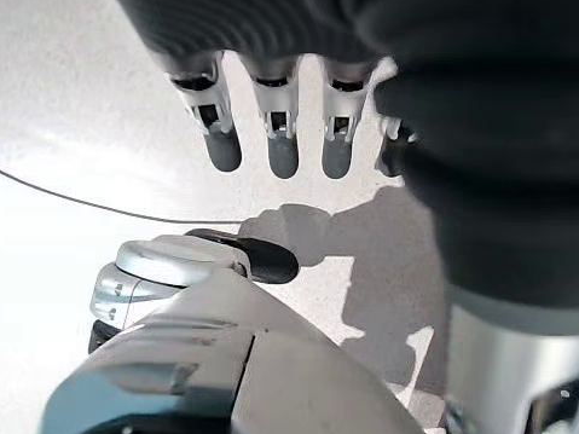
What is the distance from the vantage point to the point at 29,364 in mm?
587

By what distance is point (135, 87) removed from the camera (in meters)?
0.61

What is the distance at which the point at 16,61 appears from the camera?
1.945ft

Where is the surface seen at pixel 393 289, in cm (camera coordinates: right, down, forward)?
(19.6, 13.7, 67.8)

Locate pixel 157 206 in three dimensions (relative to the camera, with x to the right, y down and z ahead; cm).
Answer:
(-21.4, -1.4, 62.1)

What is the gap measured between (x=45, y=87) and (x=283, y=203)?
0.39 m

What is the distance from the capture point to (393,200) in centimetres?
67.9

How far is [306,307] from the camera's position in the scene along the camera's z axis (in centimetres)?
66.9

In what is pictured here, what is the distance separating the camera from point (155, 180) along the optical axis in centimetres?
62.0

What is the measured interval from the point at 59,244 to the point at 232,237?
0.26 meters

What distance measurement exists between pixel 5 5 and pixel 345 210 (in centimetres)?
57.9

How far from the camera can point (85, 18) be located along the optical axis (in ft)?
1.99

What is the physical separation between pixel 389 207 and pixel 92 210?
497 millimetres

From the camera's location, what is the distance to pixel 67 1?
60.2 cm

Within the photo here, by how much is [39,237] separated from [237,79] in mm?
399

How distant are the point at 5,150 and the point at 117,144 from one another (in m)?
0.16

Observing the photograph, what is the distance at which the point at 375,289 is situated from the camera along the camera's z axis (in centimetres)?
67.7

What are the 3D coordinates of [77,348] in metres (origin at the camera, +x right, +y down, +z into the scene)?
(-0.345, 0.216, 0.592)
